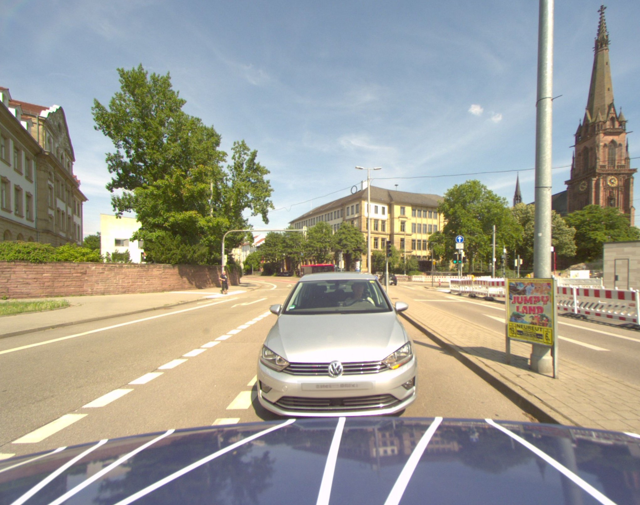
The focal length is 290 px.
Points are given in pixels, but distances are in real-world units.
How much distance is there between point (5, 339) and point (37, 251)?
1358cm

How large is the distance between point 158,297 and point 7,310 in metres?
8.96

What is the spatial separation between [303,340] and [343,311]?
68.7 inches

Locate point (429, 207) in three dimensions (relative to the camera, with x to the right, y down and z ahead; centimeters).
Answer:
(3022, -1212, 7620)

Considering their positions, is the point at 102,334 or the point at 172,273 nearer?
the point at 102,334

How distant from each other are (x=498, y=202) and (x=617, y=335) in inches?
2145

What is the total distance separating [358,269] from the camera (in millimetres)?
60710

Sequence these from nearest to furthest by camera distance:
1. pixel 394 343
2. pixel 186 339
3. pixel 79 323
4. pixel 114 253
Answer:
1. pixel 394 343
2. pixel 186 339
3. pixel 79 323
4. pixel 114 253

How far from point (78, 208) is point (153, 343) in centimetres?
6200

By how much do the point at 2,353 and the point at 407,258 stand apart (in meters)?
58.8

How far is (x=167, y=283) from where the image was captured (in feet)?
81.1

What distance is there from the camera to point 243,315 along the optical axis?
11.8m

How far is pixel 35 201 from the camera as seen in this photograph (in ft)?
116

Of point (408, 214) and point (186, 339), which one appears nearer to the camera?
point (186, 339)

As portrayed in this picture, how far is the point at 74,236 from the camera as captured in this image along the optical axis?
4811 cm

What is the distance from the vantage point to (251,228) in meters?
30.5

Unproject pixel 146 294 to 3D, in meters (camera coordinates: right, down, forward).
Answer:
(-13.00, 3.29, 22.69)

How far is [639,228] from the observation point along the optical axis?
6526 centimetres

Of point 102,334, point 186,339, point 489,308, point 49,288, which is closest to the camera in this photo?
point 186,339

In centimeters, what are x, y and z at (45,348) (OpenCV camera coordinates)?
(-665, 238, 741)

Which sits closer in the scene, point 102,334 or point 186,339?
point 186,339

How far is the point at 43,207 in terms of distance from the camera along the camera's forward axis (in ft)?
119

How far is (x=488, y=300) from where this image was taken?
1499cm
